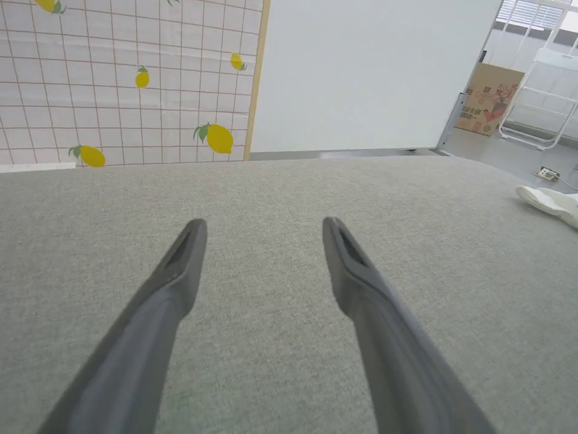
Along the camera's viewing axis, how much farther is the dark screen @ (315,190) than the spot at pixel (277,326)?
no dark screen visible

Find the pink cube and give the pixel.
no pink cube in view

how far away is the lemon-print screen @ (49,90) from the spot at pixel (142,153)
9.6 inches

